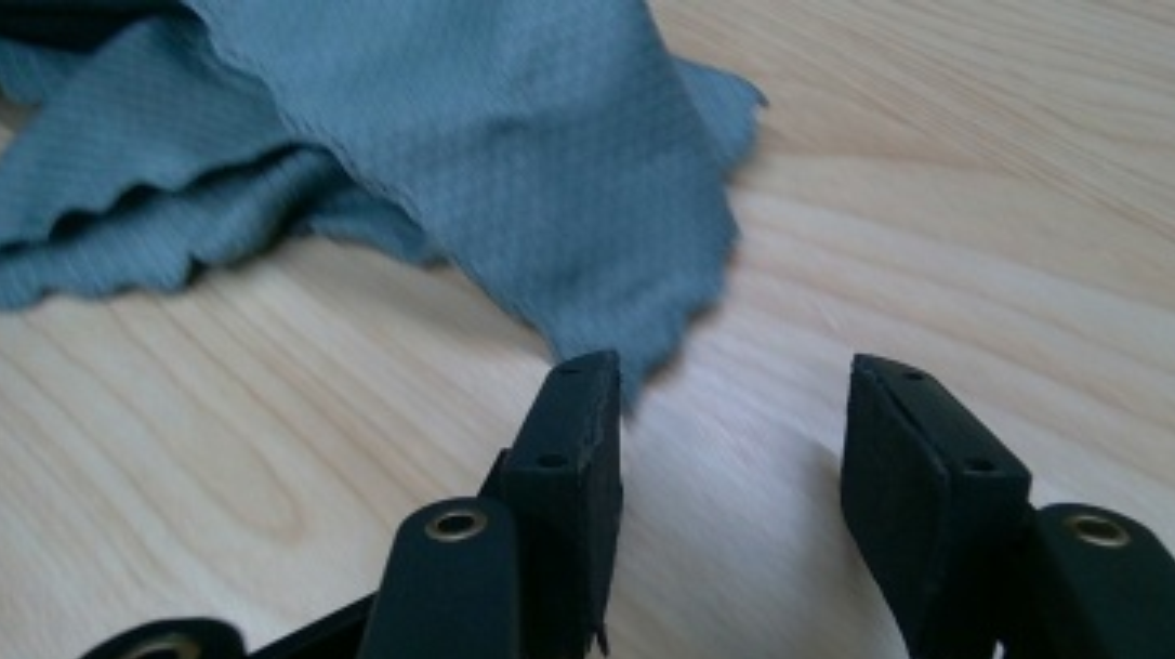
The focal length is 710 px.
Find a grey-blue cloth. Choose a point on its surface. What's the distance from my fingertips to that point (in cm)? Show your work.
Where the fingertips would meet: pixel (733, 430), depth ≈ 11.2 cm
Grey-blue cloth: pixel (494, 137), depth ≈ 11.0 cm
Ahead = object depth - fingertip depth = 11.0 - 11.2 = -0.2 cm
Right of the fingertips ≈ -3.7 cm
Down from the fingertips ≈ -4.6 cm
Distance = √(ahead² + right² + down²) = √((-0.2)² + (-3.7)² + (-4.6)²) = 5.9 cm
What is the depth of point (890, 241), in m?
0.134
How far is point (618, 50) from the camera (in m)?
0.113
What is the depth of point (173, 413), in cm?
11.7
